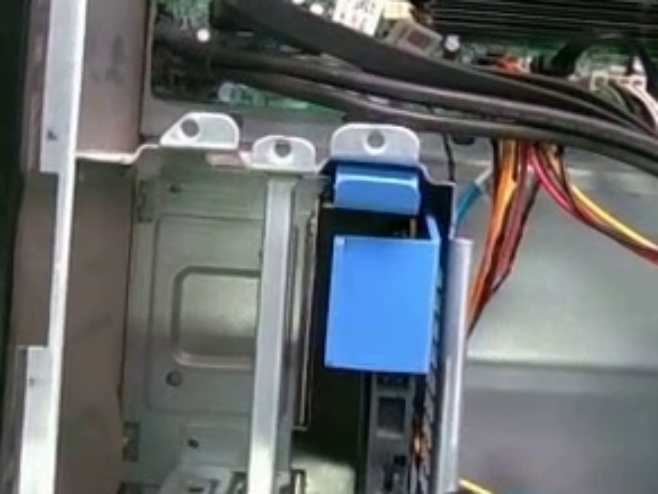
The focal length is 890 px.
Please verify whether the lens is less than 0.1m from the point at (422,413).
Nope.
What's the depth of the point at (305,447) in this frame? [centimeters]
The point at (305,447) sits about 18.2cm away.
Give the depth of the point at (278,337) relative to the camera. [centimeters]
I'd say 17.9cm.
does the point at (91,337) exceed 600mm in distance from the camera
Nope.
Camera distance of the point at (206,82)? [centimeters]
The camera is 29.9cm from the point at (206,82).
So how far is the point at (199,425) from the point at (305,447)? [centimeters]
My estimate is 16.0cm.
